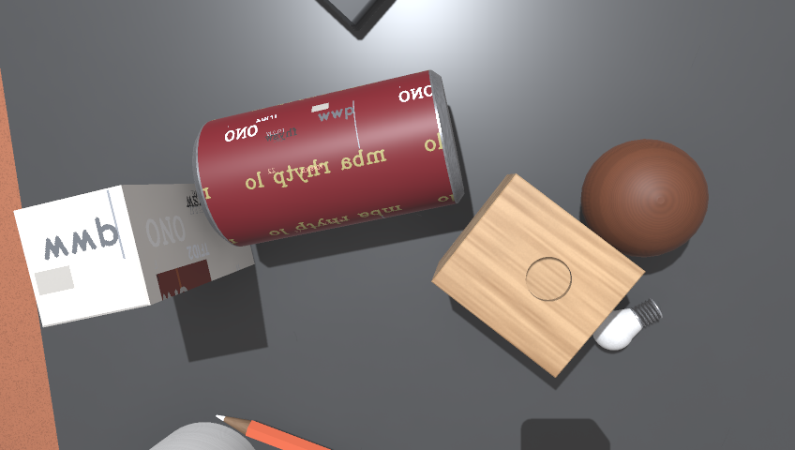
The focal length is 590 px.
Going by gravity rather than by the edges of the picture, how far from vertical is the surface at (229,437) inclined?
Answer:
3 degrees
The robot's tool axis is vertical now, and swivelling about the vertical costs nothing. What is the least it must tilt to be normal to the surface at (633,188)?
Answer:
24 degrees
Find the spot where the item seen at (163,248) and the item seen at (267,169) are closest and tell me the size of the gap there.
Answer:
0.4 cm
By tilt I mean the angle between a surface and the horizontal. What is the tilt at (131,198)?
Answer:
90 degrees
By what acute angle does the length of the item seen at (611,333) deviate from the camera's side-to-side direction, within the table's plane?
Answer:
30 degrees
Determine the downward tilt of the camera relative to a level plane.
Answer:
82 degrees
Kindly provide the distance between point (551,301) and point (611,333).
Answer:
6.3 cm
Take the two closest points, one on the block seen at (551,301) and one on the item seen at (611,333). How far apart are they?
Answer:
1.4 cm
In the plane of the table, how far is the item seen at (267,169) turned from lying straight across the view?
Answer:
12 degrees
